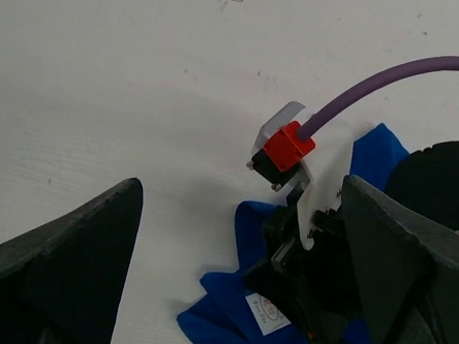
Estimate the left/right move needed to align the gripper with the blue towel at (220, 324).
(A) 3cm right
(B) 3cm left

(B)

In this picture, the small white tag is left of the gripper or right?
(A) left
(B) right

(B)

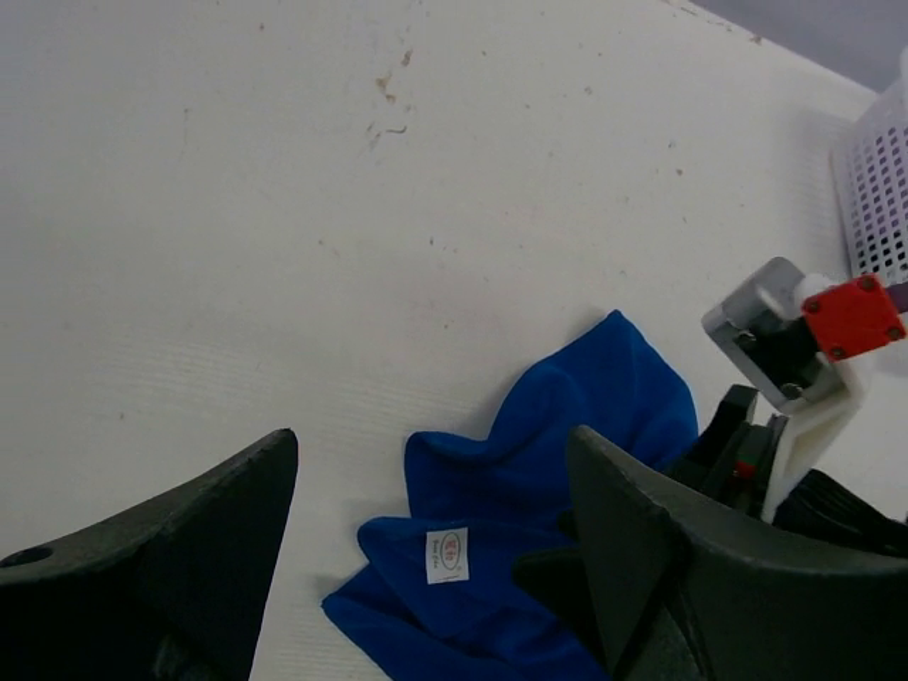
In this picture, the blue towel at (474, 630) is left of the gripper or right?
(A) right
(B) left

(A)

